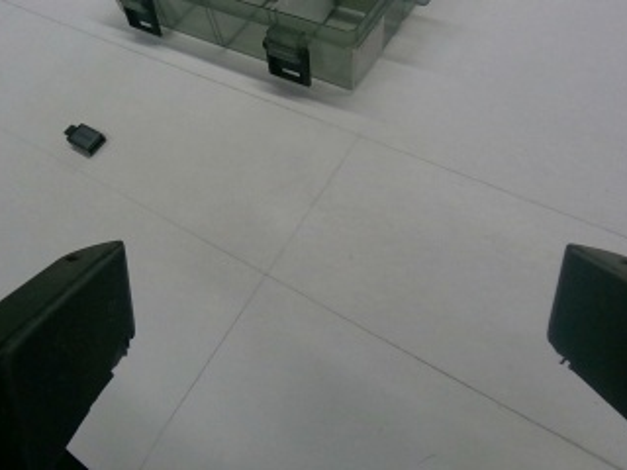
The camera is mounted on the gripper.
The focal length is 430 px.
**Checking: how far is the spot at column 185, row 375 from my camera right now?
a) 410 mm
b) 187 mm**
b

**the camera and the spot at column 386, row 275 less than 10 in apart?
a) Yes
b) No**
a

